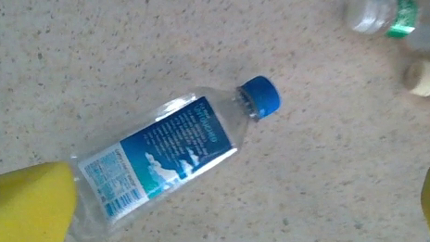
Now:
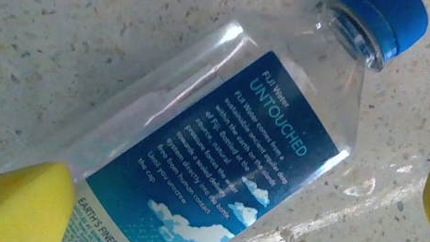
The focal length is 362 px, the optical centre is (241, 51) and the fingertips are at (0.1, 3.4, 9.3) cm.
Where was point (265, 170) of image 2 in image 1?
[197, 146]
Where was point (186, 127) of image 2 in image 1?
[166, 123]
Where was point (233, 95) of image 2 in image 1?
[186, 112]
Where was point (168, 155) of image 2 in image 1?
[156, 133]
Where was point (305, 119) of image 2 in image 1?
[218, 128]
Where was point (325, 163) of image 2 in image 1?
[226, 152]
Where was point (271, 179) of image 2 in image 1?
[199, 151]
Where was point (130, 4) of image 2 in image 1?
[142, 85]
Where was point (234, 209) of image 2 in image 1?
[182, 163]
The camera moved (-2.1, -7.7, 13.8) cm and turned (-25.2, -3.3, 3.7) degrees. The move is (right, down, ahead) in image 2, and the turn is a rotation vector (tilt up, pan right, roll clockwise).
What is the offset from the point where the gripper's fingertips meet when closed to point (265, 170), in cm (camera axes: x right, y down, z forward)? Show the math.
Same point in image 1: (197, 146)
Lens distortion: small
Without the rotation = (197, 146) rotated by (25.2, 3.3, -3.7) degrees = (220, -14)
Shift in y = -14 − 170 = -184 px
Pixels from centre = -14 − 51 = -65 px
Depth = (focal length × move down − pixels from centre × move ahead) ÷ shift = (362 × (-7.7) − (-65) × 13.8) ÷ (-184) = (-2787.4 − (-897)) ÷ (-184) = -1890.4 ÷ (-184) = 10.3 cm
Right of the camera = (x − centre x) × depth ÷ focal length = (265 − 241) × 10.3 ÷ 362 = 0.7 cm
Down from the camera = (y − centre y) × depth ÷ focal length = (170 − 51) × 10.3 ÷ 362 = 3.4 cm
From the fingertips = (right, down, depth) − fingertips = (0.7, 3.4, 10.3) − (0.1, 3.4, 9.3) = (0.6, 0.0, 1.0) cm
Would closing now pinch that exact spot? maybe
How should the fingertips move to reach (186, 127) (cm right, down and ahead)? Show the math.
Same point in image 1: (166, 123)
Lens distortion: small
Without the rotation = (166, 123) rotated by (25.2, 3.3, -3.7) degrees = (187, -35)
Shift in y = -35 − 127 = -162 px
Pixels from centre = -35 − 51 = -86 px
Depth = (focal length × move down − pixels from centre × move ahead) ÷ shift = (362 × (-7.7) − (-86) × 13.8) ÷ (-162) = (-2787.4 − (-1186.8)) ÷ (-162) = -1600.6 ÷ (-162) = 9.9 cm
Right of the camera = (x − centre x) × depth ÷ focal length = (186 − 241) × 9.9 ÷ 362 = -1.5 cm
Down from the camera = (y − centre y) × depth ÷ focal length = (127 − 51) × 9.9 ÷ 362 = 2.1 cm
From the fingertips = (right, down, depth) − fingertips = (-1.5, 2.1, 9.9) − (0.1, 3.4, 9.3) = (-1.6, -1.3, 0.6) cm
Would closing now pinch that exact spot? maybe
